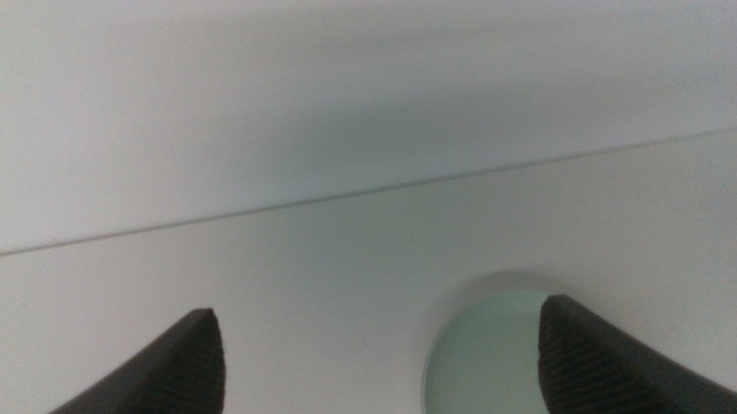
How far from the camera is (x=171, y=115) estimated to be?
0.368 m

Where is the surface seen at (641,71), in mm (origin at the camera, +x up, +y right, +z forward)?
(123, 238, 465)

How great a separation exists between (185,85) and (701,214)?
50.8cm

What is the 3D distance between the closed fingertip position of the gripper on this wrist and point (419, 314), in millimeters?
328

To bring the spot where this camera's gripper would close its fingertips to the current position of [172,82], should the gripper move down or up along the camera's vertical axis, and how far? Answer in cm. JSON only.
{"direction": "up", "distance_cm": 11.4}

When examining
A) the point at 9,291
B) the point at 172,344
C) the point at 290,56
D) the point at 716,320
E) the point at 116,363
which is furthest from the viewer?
the point at 716,320

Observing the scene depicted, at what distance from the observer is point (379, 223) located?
493 mm

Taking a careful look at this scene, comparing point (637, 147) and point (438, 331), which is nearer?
point (438, 331)

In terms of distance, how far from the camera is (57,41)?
0.307 metres

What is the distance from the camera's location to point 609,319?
45.5cm

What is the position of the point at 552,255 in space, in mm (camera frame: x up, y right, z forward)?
(-43, 166, 488)

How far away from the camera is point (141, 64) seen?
0.333 m

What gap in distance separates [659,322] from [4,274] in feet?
1.820

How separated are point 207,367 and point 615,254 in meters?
0.471

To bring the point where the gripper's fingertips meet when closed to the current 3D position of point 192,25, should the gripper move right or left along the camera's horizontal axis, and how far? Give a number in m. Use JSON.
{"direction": "left", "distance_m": 0.115}

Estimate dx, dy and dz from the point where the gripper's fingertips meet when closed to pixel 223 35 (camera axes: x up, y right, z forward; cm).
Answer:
(14.0, -9.9, 21.4)

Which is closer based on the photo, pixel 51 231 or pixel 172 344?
pixel 172 344

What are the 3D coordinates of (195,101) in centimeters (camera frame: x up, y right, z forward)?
(7.6, -12.5, 36.6)

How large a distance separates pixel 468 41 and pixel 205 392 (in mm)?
345

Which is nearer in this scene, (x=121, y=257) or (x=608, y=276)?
(x=121, y=257)

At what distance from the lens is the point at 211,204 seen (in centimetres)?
45.0

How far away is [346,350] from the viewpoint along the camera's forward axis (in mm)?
415

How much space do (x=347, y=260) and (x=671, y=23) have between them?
33.9 centimetres

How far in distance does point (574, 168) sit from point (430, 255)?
0.201 metres

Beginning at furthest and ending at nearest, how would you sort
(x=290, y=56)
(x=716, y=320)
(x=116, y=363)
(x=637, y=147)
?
(x=637, y=147), (x=716, y=320), (x=116, y=363), (x=290, y=56)

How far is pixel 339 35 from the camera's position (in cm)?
35.5

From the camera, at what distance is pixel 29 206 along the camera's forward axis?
0.396 metres
